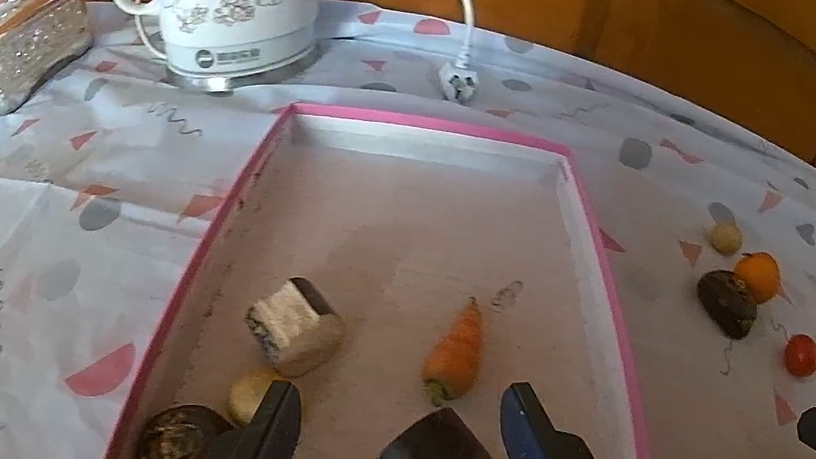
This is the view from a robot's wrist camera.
Regarding the picture, is the dark round fruit near (177, 443) down or up from the carrot?
A. down
B. up
A. down
Look at the dark round fruit near (177, 443). Is the pink-rimmed tray near (551, 297) farther from the camera than that, or closer?
A. farther
B. closer
A. farther
Find the dark round fruit near (177, 443) in the image. Is the carrot to the right or left of it?
A. right
B. left
A. right
